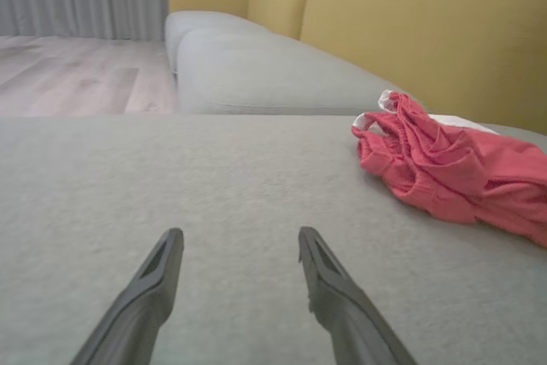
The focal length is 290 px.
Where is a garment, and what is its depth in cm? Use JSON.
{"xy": [474, 175], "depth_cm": 19.6}
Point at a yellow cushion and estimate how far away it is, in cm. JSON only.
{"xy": [495, 49], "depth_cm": 58.6}
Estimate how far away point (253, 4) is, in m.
2.21
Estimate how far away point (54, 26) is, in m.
2.90
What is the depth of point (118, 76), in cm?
188.4
